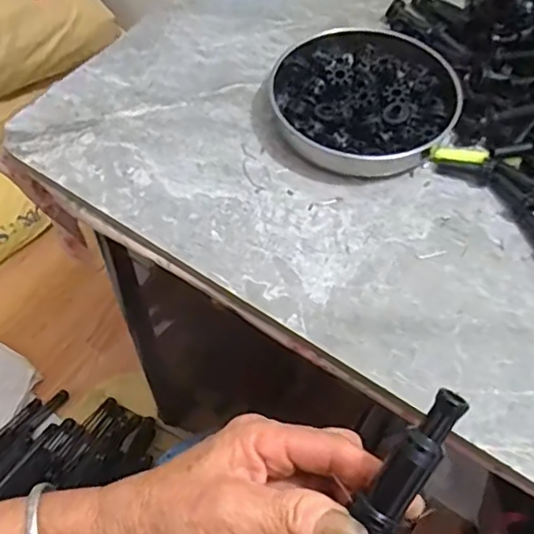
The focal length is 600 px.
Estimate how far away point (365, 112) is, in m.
0.45
